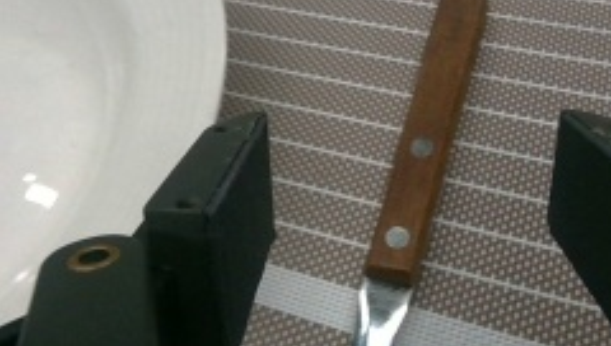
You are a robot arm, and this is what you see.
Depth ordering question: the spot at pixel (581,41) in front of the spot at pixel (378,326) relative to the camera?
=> no
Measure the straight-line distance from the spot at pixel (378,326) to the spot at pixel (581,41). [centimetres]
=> 11.1 centimeters
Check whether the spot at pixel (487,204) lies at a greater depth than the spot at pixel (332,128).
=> no
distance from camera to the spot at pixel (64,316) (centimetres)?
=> 6.6 centimeters
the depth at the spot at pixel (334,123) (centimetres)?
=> 17.5 centimeters
